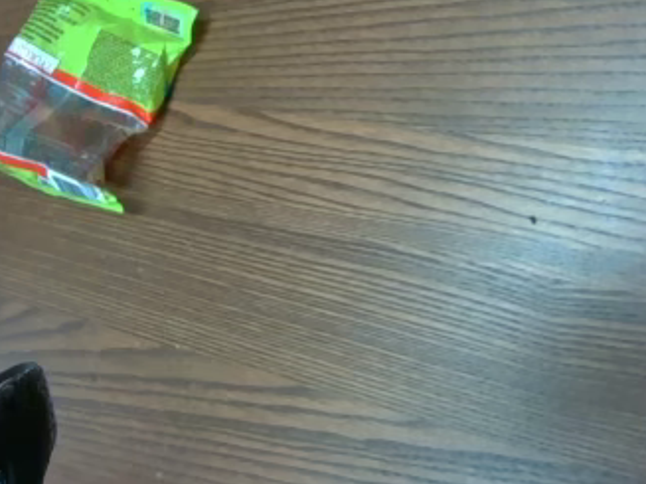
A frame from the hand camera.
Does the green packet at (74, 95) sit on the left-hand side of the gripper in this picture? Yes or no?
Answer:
Yes.
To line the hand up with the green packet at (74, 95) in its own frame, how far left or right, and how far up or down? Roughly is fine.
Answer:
19 centimetres to the left / 7 centimetres down.
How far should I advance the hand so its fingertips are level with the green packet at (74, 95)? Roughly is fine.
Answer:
35 centimetres.
